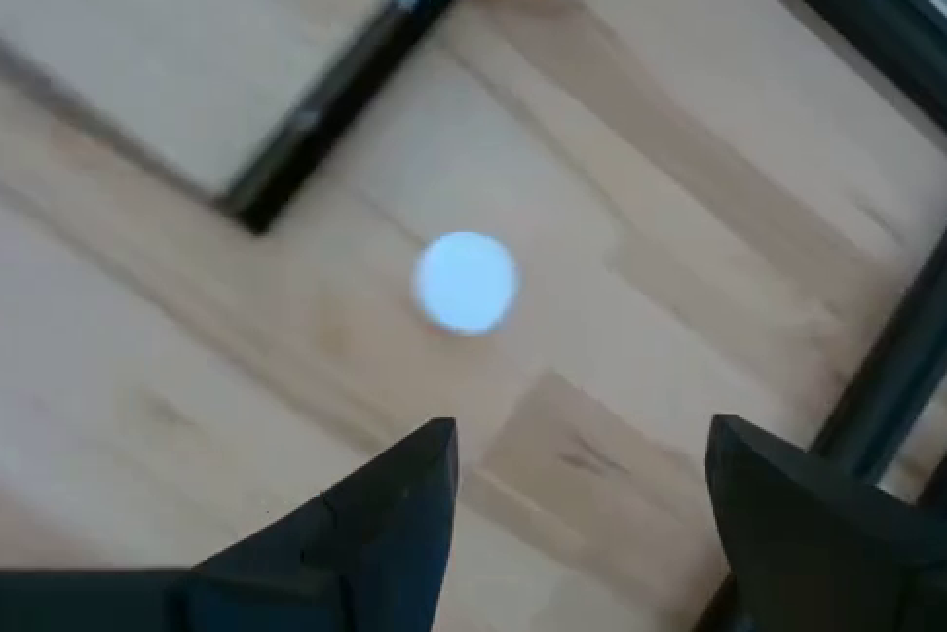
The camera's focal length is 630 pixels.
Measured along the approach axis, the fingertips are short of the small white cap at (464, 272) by 7 centimeters.
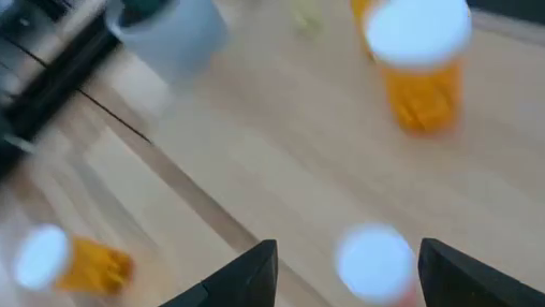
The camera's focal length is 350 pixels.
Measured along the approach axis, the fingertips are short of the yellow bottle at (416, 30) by 7 centimeters.
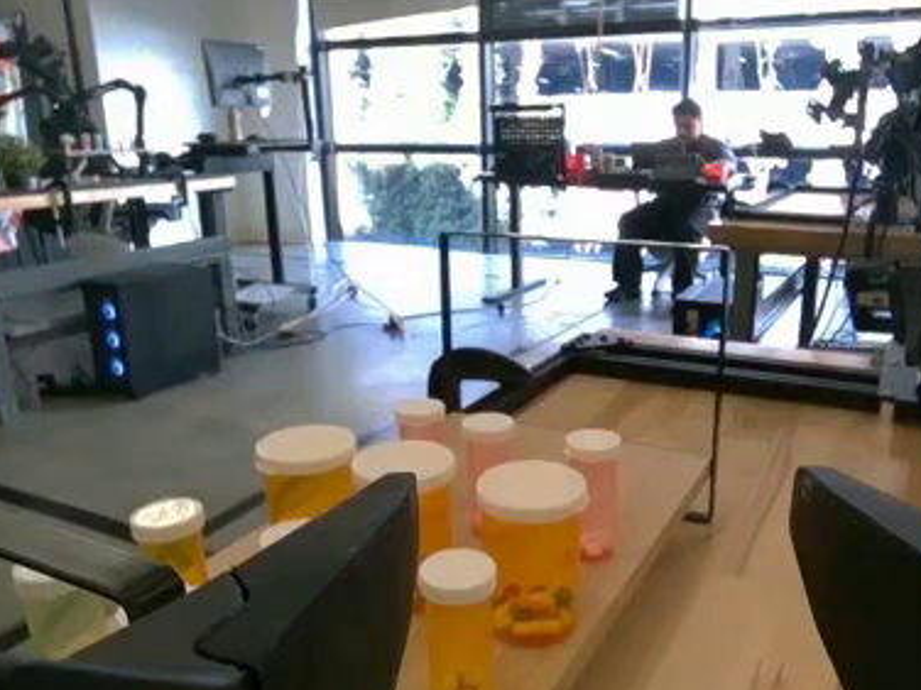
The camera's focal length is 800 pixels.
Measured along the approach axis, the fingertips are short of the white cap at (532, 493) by 19 centimeters.
